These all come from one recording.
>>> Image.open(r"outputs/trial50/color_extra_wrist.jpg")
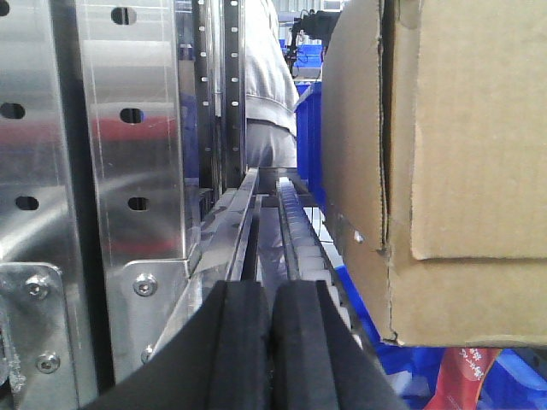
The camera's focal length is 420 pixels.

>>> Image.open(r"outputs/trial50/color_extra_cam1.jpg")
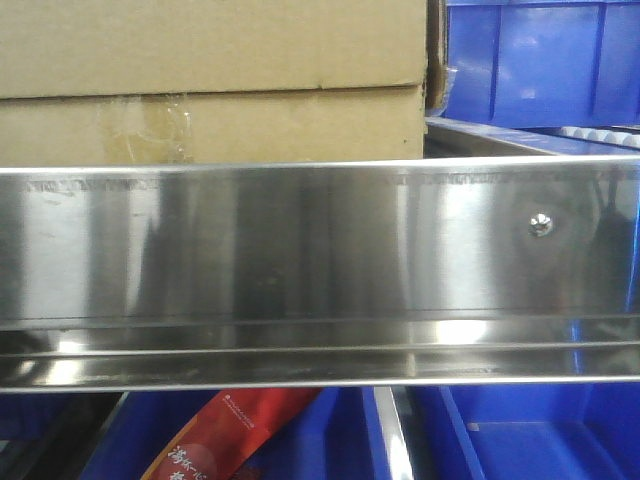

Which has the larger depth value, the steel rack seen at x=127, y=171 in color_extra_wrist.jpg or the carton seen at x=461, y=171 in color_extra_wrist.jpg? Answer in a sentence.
The steel rack is further away.
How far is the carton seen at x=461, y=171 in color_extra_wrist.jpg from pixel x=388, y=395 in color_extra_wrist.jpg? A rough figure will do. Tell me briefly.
roughly 6 in
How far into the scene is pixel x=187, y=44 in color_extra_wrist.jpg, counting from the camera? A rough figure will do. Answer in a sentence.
Pixel x=187, y=44 in color_extra_wrist.jpg sits about 9 in away.
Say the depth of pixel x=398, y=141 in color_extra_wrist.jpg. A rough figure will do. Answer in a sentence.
Its depth is about 8 in.
